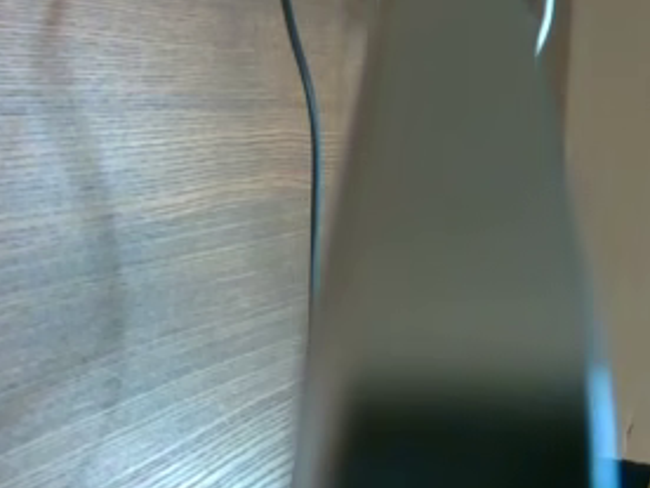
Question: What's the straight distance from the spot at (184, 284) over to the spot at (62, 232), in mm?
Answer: Approximately 76 millimeters

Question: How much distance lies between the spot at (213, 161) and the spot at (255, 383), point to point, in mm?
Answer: Approximately 133 millimeters

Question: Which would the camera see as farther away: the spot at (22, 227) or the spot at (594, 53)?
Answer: The spot at (594, 53)

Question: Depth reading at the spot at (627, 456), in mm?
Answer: Approximately 894 millimeters

